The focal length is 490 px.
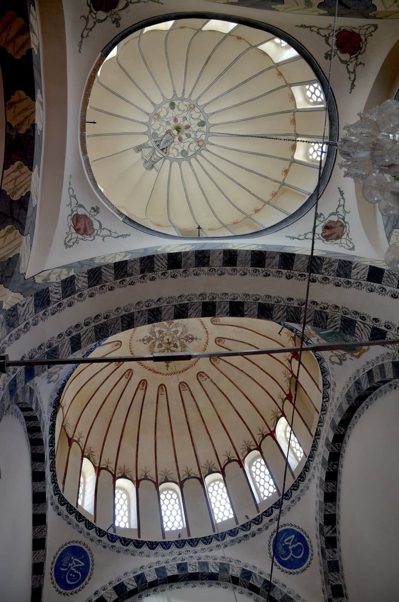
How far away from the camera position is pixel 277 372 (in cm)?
1000

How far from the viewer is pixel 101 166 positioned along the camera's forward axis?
8.00m

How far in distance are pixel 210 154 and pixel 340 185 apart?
8.71 ft

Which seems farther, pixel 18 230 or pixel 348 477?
pixel 348 477

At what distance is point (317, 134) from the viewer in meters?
7.38

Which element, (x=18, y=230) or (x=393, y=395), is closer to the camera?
(x=18, y=230)

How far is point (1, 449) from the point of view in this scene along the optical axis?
6820mm

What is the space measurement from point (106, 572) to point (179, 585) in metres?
1.36

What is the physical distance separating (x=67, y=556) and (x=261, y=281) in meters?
5.91

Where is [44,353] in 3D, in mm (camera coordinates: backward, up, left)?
(-6012, -635, 1881)

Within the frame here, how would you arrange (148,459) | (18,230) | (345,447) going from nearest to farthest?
(18,230) < (345,447) < (148,459)

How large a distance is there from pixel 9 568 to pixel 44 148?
5993 millimetres

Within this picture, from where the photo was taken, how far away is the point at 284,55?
6984mm

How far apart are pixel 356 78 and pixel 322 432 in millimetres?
5714

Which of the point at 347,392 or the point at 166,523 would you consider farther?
the point at 166,523

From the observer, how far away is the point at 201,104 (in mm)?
8203

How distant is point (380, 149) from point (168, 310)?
3626mm

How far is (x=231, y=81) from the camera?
26.3 feet

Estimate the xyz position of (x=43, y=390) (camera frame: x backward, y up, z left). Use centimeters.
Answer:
(-717, -130, 227)

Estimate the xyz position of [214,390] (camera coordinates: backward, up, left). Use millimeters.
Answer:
(-10656, -1937, -321)

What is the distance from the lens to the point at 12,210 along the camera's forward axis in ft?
17.8

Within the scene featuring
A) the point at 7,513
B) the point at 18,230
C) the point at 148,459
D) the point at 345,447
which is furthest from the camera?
the point at 148,459

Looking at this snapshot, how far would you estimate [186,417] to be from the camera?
1073 centimetres
